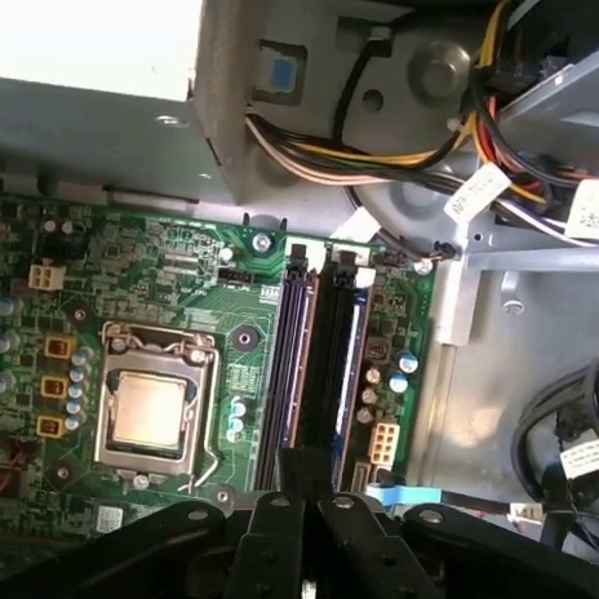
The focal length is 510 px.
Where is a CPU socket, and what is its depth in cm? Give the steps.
Location: (160, 369)
Endpoints: (151, 473), (162, 328)
Size in the image = √((162 − 151)² + (473 − 328)²) = 145 px
True size ≈ 6.7 cm
Depth = focal length × true size ÷ size in the image = 510 × 6.7 ÷ 145 = 23.6 cm
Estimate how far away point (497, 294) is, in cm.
24.4
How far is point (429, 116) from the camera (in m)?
0.230
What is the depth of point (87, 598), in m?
0.082
